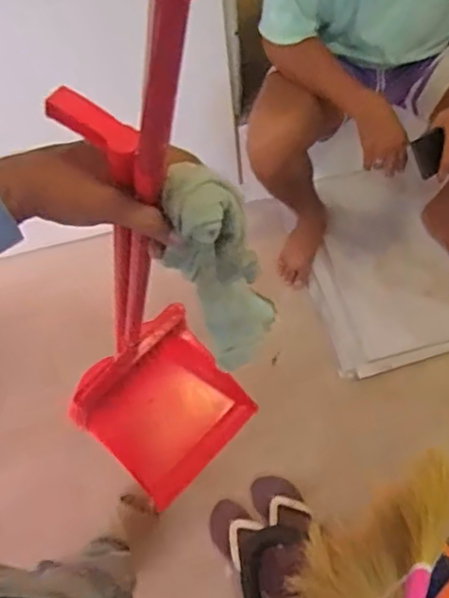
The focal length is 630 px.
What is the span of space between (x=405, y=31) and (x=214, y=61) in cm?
44.2

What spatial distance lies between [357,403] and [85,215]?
1268 mm

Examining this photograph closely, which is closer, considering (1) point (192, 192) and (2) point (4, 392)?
(1) point (192, 192)

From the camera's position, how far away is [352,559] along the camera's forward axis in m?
0.898

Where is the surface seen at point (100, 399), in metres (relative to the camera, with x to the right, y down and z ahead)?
(-0.174, 0.144, 0.899)

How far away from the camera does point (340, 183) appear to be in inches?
72.39

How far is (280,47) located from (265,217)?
1.502 feet

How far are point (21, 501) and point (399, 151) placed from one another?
1144mm

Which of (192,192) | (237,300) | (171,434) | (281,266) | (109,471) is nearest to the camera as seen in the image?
(192,192)

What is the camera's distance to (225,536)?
55.87 inches

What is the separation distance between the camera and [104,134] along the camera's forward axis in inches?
17.38

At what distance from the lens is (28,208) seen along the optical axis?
0.485 m

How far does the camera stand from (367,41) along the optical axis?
144.5 cm

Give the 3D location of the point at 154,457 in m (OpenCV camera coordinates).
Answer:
(-0.120, 0.277, 1.086)

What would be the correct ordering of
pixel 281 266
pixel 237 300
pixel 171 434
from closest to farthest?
pixel 237 300, pixel 171 434, pixel 281 266

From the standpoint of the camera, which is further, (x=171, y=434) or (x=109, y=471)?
(x=109, y=471)

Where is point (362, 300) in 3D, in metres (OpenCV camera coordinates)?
(0.387, 0.007, 1.735)

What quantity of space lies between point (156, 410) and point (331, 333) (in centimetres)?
75.4

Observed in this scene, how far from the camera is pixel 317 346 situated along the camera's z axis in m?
1.683

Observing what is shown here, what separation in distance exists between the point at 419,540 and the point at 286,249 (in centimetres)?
113.8

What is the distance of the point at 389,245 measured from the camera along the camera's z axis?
69.94 inches

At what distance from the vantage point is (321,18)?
139.7cm

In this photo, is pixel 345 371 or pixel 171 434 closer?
pixel 171 434
